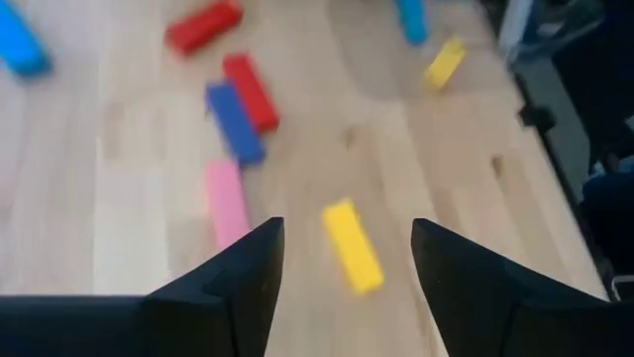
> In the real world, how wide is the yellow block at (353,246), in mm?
28 mm
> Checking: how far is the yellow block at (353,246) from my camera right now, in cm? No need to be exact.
26 cm
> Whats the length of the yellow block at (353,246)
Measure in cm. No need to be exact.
7 cm
